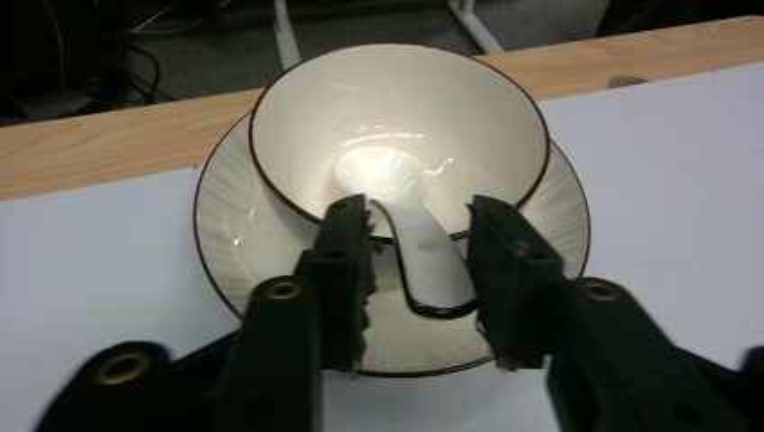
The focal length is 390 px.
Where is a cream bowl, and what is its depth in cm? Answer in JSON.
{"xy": [406, 98], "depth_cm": 19.2}
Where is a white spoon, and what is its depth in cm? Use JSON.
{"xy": [377, 171], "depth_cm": 18.7}
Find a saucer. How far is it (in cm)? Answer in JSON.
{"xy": [256, 234], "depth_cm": 18.7}
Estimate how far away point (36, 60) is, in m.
1.058
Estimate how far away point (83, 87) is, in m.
1.179
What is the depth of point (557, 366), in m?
0.074
